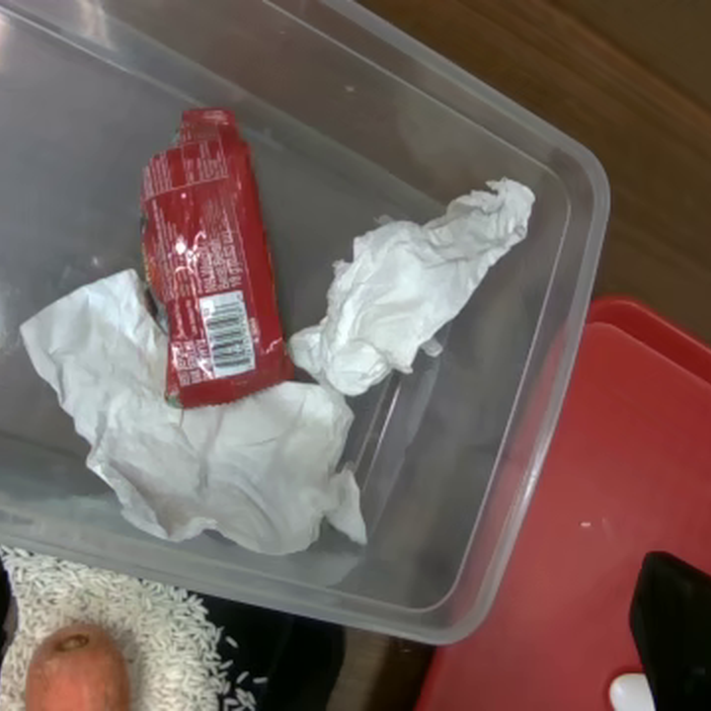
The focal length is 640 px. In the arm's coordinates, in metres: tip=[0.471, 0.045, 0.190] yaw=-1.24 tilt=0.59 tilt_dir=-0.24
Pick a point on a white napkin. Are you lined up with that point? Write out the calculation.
White napkin: pixel (210, 467)
Going straight down, the gripper lands at: (179, 458)
Offset right in the picture ≈ 0.013 m
Offset up in the picture ≈ -0.005 m
Picture right, in the arm's axes = (cos(yaw), sin(yaw)) = (cos(-1.24), sin(-1.24)) = (0.325, -0.946)
Picture up, in the arm's axes = (-sin(yaw), cos(yaw)) = (0.946, 0.325)
Move = offset right × picture right + offset up × picture up = 0.013 × (0.325, -0.946) + (-0.005) × (0.946, 0.325) = (-0.001, -0.014) m
Target = tip + move = (0.471, 0.045) + (-0.001, -0.014) = (0.470, 0.031) m
Length of the move = √((-0.001)² + (-0.014)²) = 0.014 m
Lined up (within 0.02 m)? 0.014 < 0.02, so yes
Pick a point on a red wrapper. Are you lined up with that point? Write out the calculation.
Red wrapper: pixel (204, 245)
Going straight down, the gripper lands at: (179, 458)
Offset right in the picture ≈ 0.008 m
Offset up in the picture ≈ 0.082 m
Picture right, in the arm's axes = (cos(yaw), sin(yaw)) = (cos(-1.24), sin(-1.24)) = (0.325, -0.946)
Picture up, in the arm's axes = (-sin(yaw), cos(yaw)) = (0.946, 0.325)
Move = offset right × picture right + offset up × picture up = 0.008 × (0.325, -0.946) + 0.082 × (0.946, 0.325) = (0.080, 0.019) m
Target = tip + move = (0.471, 0.045) + (0.080, 0.019) = (0.551, 0.064) m
Length of the move = √(0.080² + 0.019²) = 0.082 m
Lined up (within 0.02 m)? 0.082 ≥ 0.02, so no
